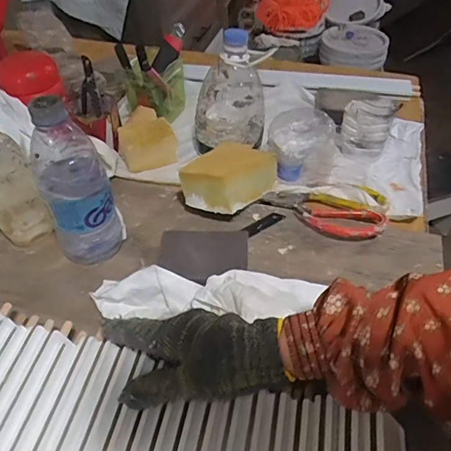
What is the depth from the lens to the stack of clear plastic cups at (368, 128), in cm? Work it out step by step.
Edges: (368, 99), (368, 159)
True span parallel to the image plane ≈ 8.8 cm
Span in pixels = 159 - 99 = 60 px
Focal length ≈ 450 px
Distance = focal length * true span / span in pixels = 450 * 8.8 / 60 = 66.0 cm
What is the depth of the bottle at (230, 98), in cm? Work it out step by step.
Edges: (229, 28), (210, 150)
True span parallel to the image plane ≈ 17.5 cm
Span in pixels = sqrt((229 - 210)^2 + (150 - 28)^2) = 123 px
Distance = focal length * true span / span in pixels = 450 * 17.5 / 123 = 64.0 cm
